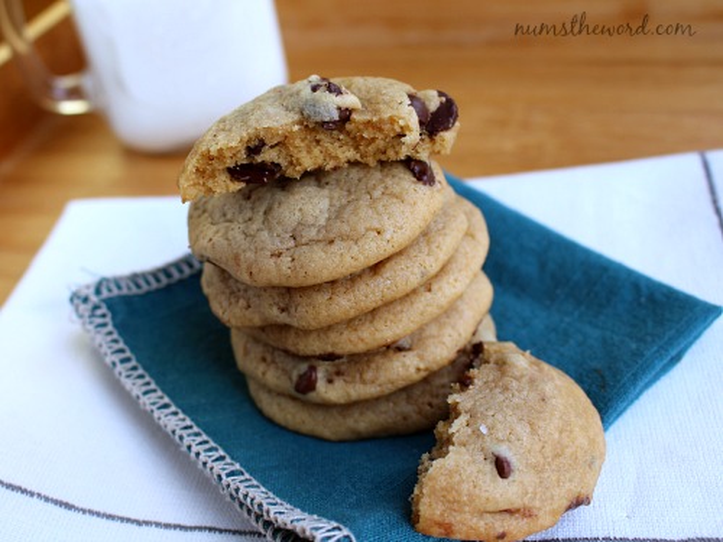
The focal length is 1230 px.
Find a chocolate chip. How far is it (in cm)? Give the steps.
Location: (255, 172)
Edge pixels: (229, 172), (279, 172)
Apparent size = 279 − 229 = 50 px
Actual size ≈ 1.2 cm
Depth = focal length × actual size / apparent size = 1230 × 1.2 / 50 = 29.5 cm
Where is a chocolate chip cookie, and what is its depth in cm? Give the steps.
Location: (320, 133)
Edge pixels: (187, 159), (456, 107)
Apparent size = √((456 − 187)² + (159 − 107)²) = 274 px
Actual size ≈ 6.6 cm
Depth = focal length × actual size / apparent size = 1230 × 6.6 / 274 = 29.6 cm
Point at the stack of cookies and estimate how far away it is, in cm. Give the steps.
Location: (341, 253)
Edge pixels: (298, 83), (388, 432)
Apparent size = √((388 − 298)² + (432 − 83)²) = 360 px
Actual size ≈ 9.0 cm
Depth = focal length × actual size / apparent size = 1230 × 9.0 / 360 = 30.8 cm
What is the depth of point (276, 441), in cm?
32.1
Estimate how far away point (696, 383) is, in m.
0.319
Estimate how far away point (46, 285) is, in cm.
38.6
